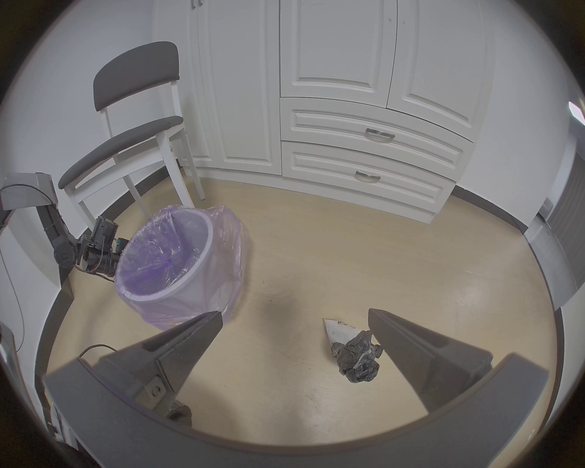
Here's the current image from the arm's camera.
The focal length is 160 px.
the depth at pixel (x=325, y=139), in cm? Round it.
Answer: Estimated at 57 cm.
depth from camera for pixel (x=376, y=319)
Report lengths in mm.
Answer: About 81 mm.
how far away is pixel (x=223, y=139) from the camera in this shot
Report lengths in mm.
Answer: Approximately 709 mm.
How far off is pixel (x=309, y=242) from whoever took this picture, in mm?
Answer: Around 583 mm.
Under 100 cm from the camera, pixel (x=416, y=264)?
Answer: yes
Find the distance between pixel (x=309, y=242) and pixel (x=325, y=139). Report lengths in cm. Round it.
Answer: approx 41 cm
